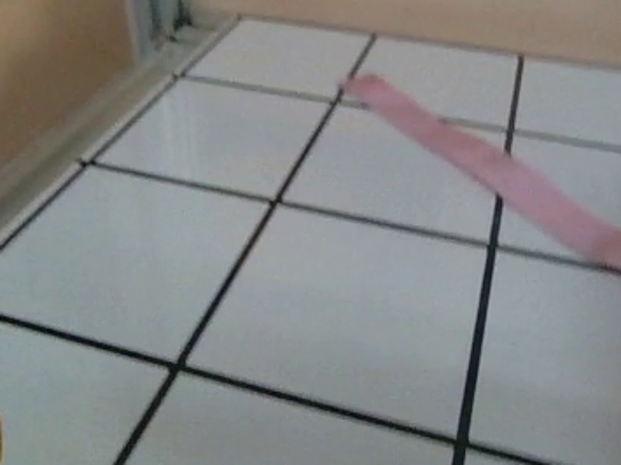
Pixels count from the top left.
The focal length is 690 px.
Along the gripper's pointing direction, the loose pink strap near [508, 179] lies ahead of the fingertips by 9.2 inches.
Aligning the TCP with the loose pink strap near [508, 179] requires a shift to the right.
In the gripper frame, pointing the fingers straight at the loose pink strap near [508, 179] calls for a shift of 3.4 inches right and 3.4 inches down.
